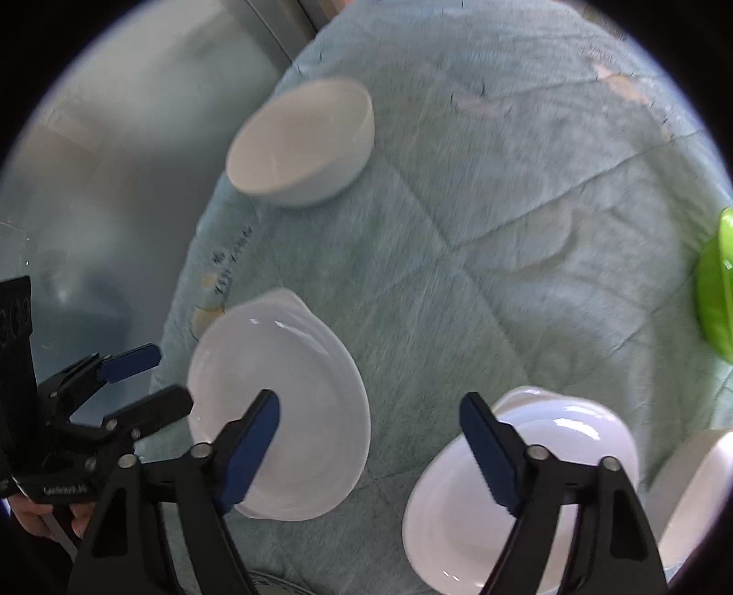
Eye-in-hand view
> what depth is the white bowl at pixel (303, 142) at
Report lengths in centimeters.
18.0
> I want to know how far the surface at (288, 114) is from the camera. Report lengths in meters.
0.187
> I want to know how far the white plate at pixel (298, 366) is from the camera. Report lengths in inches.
6.1
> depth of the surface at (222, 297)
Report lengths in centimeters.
17.8
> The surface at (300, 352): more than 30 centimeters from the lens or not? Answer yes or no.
no
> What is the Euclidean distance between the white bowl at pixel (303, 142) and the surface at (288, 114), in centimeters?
4.3
